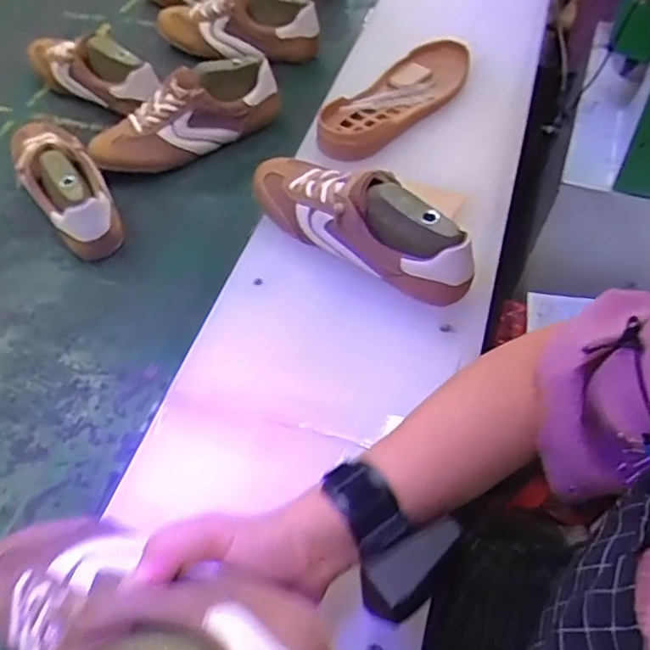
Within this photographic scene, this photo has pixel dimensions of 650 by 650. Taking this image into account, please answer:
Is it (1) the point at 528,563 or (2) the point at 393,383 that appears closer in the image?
(2) the point at 393,383

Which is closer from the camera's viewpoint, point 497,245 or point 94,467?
point 94,467

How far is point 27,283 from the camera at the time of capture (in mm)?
695

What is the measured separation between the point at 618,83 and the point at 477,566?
0.701 m

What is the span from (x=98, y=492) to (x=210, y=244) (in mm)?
321

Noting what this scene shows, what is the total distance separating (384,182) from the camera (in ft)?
1.801

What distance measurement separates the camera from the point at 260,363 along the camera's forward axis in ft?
1.783

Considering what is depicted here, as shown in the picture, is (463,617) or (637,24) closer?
(463,617)

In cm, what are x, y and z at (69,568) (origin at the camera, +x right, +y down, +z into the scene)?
(-14.6, 14.0, 35.9)

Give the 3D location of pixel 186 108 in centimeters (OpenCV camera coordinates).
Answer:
(-17.5, -27.3, 78.9)

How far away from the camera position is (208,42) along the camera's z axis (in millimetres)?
958

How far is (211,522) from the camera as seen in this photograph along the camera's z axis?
1.178 feet

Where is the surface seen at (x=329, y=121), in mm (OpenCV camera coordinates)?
(5, -236, 727)

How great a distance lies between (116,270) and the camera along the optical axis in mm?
707

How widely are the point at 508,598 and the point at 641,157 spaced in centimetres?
55.1

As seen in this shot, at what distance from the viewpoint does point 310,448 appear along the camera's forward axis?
1.612ft

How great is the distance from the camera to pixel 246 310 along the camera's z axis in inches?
23.13

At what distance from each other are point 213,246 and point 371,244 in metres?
0.243

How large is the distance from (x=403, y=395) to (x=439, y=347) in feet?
0.187

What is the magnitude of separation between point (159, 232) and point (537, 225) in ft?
2.837

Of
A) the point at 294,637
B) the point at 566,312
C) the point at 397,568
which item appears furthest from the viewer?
the point at 566,312

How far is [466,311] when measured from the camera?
566 millimetres

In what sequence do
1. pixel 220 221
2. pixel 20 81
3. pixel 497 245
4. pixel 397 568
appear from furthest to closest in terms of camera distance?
pixel 20 81
pixel 220 221
pixel 497 245
pixel 397 568
